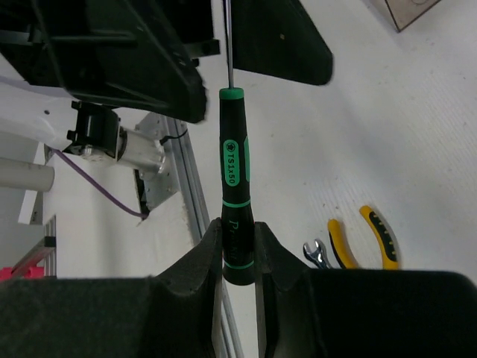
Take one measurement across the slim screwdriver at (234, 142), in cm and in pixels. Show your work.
Real size ~ 1.2 cm
Edges: (220, 143), (247, 142)
Size in the image = sqrt((247 - 220)**2 + (143 - 142)**2) = 27 px
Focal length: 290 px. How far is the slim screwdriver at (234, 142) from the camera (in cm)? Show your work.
Distance = focal length * real size / size in the image = 290 * 1.2 / 27 = 12.9 cm
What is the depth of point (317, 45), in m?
0.121
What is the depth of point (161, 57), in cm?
9.7
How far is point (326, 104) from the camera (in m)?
0.354
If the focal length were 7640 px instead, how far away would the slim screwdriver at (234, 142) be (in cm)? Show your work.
Distance = focal length * real size / size in the image = 7640 * 1.2 / 27 = 339.6 cm
